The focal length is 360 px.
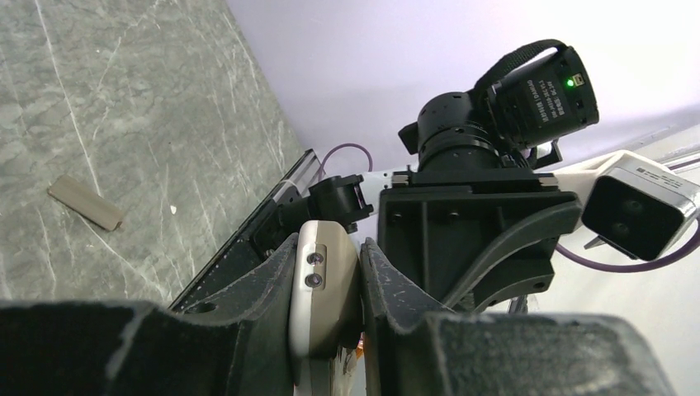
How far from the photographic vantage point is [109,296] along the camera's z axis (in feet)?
0.974

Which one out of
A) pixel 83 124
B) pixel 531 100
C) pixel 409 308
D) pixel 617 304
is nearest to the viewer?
pixel 409 308

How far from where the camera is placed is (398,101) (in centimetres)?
75.5

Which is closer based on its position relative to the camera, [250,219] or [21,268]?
[21,268]

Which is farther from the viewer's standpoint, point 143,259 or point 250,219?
point 250,219

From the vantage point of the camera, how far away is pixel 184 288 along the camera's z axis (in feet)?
1.220

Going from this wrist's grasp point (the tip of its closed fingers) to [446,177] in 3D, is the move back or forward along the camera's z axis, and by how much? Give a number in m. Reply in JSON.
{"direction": "forward", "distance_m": 0.050}

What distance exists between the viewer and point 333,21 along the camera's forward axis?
2.326ft

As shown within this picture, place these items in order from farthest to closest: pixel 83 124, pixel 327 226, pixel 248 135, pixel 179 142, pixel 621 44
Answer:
pixel 621 44, pixel 248 135, pixel 179 142, pixel 83 124, pixel 327 226

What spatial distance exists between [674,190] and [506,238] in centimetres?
9.6

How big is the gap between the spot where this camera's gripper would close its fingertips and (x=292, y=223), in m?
0.416

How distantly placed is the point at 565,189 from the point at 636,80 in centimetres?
69.9

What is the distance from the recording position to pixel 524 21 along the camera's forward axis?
2.181 feet

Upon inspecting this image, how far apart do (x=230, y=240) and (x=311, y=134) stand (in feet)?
1.322

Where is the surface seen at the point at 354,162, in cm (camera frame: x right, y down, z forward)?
(1.3, -8.9, 82.8)

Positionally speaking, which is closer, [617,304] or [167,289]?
[167,289]

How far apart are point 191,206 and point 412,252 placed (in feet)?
1.061

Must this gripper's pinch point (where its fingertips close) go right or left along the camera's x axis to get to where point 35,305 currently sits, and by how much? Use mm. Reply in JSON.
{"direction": "left", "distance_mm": 25}

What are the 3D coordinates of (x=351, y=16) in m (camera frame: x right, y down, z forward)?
(0.004, -0.363, 0.701)

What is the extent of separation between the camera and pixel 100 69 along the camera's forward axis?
1.200ft

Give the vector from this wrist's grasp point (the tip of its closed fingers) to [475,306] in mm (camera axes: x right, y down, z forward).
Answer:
(77, 43, 52)

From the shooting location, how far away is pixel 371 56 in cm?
72.5

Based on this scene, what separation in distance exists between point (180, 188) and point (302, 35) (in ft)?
1.515

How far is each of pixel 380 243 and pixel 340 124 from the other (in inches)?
25.09

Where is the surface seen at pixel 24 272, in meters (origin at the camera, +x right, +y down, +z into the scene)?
(-0.229, 0.051, 0.249)

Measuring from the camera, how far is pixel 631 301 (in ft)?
2.854

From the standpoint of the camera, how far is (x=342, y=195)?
0.511m
